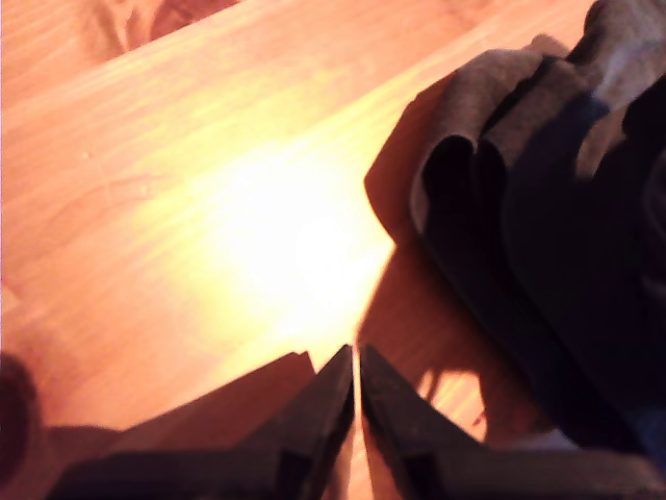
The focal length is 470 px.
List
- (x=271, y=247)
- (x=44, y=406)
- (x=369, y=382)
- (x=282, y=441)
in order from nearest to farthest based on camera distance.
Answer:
1. (x=282, y=441)
2. (x=369, y=382)
3. (x=44, y=406)
4. (x=271, y=247)

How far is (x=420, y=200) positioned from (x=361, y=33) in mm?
66

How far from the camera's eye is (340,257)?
6.42 inches

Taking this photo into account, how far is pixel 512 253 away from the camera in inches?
7.19

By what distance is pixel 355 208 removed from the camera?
16.7 cm

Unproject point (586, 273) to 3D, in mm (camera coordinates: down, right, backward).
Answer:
(5, 94, -185)

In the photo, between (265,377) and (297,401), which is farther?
(265,377)

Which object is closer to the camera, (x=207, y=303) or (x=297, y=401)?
(x=297, y=401)

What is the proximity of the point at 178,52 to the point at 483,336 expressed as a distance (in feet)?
0.482

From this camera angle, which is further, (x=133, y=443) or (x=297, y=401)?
(x=133, y=443)

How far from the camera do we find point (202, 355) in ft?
0.467

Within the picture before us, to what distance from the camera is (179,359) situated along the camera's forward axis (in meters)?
0.140

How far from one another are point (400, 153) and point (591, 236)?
8.6 centimetres

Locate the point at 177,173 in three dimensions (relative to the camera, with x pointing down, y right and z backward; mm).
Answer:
(-26, -51, -145)

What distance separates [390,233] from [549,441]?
10.7 cm

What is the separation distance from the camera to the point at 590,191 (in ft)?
0.651

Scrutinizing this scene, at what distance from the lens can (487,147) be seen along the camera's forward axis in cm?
17.2

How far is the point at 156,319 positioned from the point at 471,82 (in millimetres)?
135

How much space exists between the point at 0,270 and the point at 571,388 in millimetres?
192

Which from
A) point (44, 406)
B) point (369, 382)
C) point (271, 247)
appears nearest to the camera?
point (369, 382)

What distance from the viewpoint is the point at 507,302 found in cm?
18.4

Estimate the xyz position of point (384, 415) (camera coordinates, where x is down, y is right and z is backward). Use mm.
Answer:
(30, 8, -91)

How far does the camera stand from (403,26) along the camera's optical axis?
183 millimetres
